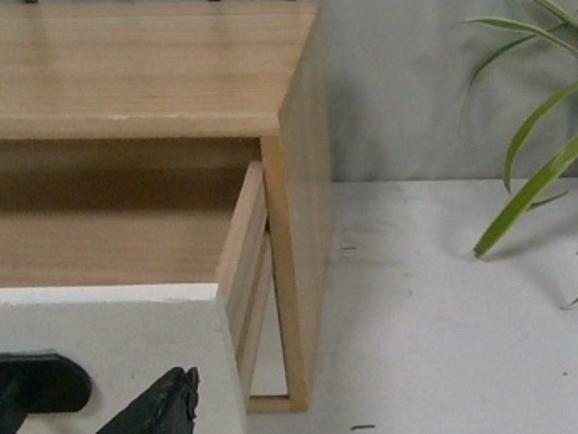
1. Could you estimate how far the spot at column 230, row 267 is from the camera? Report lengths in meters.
It's roughly 0.258m from the lens.
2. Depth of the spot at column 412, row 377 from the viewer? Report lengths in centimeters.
It's 45.4cm away.
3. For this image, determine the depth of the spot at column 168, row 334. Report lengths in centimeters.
Somewhere near 23.5cm.
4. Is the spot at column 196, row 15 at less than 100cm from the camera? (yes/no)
Yes
